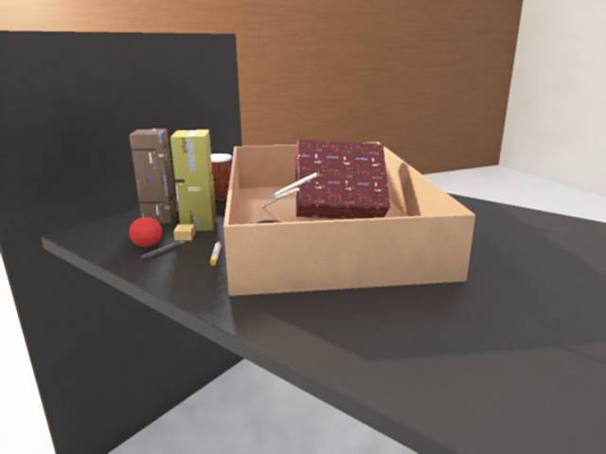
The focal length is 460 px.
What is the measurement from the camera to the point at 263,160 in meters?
1.279

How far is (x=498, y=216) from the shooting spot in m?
1.085

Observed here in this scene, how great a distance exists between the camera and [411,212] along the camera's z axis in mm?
1035

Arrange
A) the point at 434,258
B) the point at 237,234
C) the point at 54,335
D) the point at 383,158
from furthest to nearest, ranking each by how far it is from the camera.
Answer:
the point at 54,335, the point at 383,158, the point at 434,258, the point at 237,234

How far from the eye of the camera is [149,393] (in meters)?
1.635

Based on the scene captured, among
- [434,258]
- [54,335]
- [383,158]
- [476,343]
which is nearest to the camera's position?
[476,343]

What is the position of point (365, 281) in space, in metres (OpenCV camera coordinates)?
(0.103, 0.090, 0.769)

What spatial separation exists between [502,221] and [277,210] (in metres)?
0.518

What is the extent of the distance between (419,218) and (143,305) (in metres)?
1.098

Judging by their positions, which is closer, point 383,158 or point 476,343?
point 476,343

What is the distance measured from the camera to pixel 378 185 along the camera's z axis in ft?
3.352

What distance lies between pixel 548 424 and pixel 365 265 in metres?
0.342

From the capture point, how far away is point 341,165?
1.034m

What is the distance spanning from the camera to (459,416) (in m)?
0.504

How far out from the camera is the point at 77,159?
125.2 cm

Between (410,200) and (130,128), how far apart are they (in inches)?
33.00

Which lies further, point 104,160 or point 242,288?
point 104,160

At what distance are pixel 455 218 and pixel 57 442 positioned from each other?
1.350m

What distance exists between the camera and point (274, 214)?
1101mm

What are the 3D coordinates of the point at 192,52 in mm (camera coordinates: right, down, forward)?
(-347, -549, 1461)

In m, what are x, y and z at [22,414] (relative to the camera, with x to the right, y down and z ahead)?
(-1.038, 0.695, 1.720)

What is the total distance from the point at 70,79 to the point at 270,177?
22.39 inches

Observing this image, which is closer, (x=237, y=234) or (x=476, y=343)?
(x=476, y=343)
